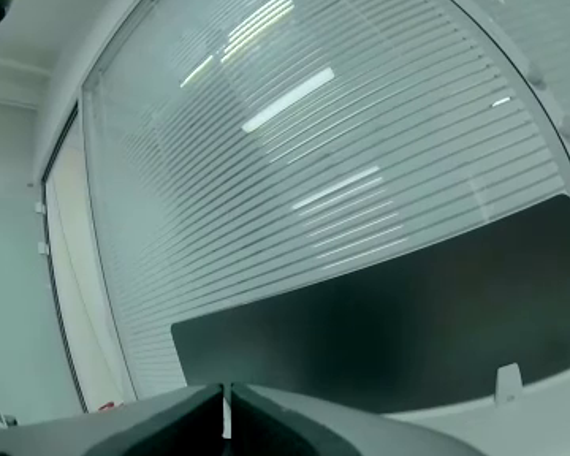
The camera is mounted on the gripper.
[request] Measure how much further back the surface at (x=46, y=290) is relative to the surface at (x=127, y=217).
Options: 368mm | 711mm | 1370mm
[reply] 368mm
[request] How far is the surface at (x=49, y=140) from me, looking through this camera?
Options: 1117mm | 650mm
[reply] 1117mm
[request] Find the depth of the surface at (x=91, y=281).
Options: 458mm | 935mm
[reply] 935mm
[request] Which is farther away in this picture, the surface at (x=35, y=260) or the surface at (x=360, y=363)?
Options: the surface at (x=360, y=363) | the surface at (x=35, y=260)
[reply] the surface at (x=35, y=260)
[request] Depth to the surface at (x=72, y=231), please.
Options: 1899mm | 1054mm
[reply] 1054mm
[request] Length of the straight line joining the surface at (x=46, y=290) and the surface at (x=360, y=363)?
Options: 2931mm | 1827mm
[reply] 1827mm
